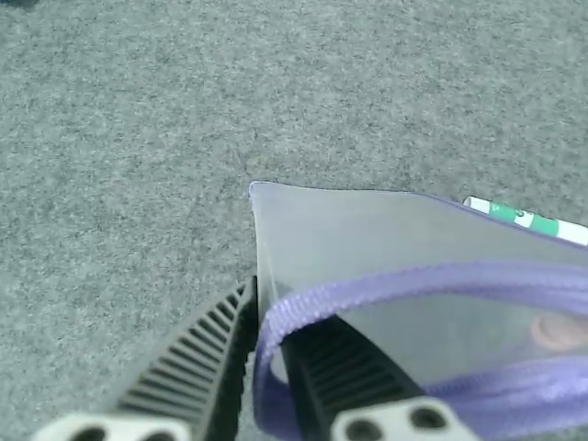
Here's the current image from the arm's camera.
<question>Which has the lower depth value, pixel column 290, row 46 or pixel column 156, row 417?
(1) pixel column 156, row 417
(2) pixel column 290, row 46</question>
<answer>1</answer>
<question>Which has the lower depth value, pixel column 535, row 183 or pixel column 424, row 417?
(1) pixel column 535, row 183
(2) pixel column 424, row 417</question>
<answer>2</answer>
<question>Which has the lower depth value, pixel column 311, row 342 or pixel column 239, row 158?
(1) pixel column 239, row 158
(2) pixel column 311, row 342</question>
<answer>2</answer>
